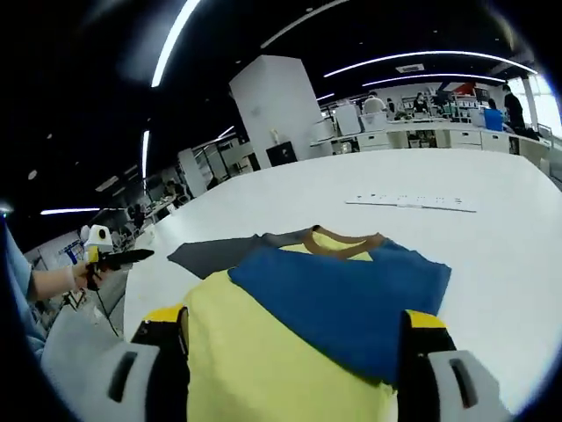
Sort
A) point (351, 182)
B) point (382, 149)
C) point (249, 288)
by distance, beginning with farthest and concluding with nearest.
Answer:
point (382, 149)
point (351, 182)
point (249, 288)

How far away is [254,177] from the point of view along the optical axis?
4.106ft

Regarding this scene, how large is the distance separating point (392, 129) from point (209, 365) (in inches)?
92.29

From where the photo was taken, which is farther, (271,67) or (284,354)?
(271,67)

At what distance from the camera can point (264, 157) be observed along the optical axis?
286.5 cm

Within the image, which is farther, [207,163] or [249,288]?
[207,163]

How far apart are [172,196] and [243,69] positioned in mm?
3947

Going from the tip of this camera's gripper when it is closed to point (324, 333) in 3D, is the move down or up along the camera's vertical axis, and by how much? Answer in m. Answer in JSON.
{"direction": "down", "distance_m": 0.051}

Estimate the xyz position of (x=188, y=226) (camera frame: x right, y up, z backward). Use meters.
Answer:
(-0.447, -0.011, -0.722)

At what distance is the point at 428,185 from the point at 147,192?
6465mm

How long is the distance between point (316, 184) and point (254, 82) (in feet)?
8.934

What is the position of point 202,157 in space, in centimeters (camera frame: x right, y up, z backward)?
(-278.8, 208.2, -511.8)

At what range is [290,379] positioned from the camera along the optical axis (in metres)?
0.121

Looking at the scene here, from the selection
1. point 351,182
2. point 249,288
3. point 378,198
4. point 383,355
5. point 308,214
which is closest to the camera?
point 383,355

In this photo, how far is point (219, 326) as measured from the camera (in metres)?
0.199

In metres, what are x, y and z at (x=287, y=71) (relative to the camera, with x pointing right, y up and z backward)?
(-0.052, 2.378, -2.183)

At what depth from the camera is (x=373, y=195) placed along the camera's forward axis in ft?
1.296

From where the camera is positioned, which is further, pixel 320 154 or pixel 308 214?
pixel 320 154

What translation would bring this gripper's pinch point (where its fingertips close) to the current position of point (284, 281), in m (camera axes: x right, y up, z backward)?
(-0.019, -0.023, -0.114)

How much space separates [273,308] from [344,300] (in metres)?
0.084

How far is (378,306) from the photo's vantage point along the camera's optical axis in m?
0.158

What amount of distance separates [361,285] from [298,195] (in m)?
0.409

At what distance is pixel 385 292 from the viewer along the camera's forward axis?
170 millimetres

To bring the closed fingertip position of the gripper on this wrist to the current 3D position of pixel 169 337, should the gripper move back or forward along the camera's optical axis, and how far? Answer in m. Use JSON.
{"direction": "back", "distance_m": 0.066}

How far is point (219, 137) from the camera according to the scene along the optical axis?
16.584 feet

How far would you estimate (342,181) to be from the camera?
1.811 ft

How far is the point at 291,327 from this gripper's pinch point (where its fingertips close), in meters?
0.072
